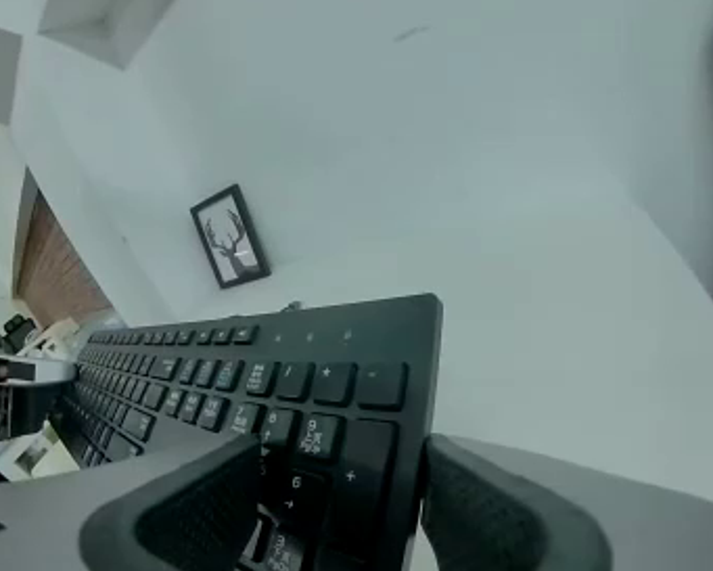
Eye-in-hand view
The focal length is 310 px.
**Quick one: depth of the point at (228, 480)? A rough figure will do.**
3 inches

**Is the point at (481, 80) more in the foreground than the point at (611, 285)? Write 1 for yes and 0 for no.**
0

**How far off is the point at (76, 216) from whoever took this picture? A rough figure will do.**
24 inches

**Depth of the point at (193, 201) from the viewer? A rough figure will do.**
27 inches

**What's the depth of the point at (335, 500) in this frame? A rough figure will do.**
4 inches

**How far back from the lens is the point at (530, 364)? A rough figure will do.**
8 inches

